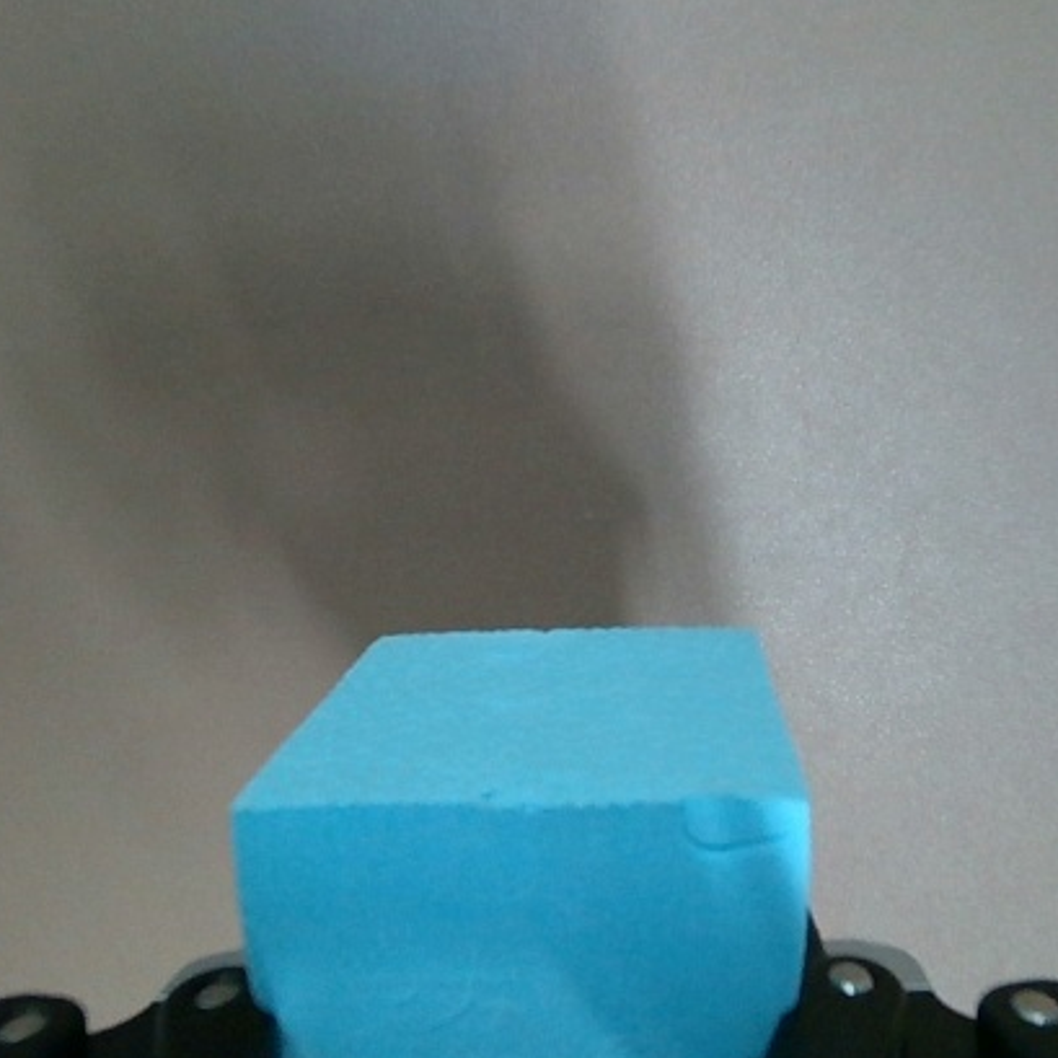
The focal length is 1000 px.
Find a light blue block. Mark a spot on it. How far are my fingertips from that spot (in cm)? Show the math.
Where the fingertips would meet: pixel (566, 880), depth ≈ 16.4 cm
Light blue block: pixel (526, 849), depth ≈ 10.2 cm
Forward = object depth − fingertip depth = 10.2 − 16.4 = -6.2 cm
Right of the fingertips ≈ 0.0 cm
Down from the fingertips ≈ -2.6 cm
Straight-line distance = √(forward² + right² + down²) = √((-6.2)² + 0.0² + (-2.6)²) = 6.7 cm
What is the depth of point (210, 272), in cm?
22.0
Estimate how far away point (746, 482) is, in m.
0.227
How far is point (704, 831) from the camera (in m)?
0.102
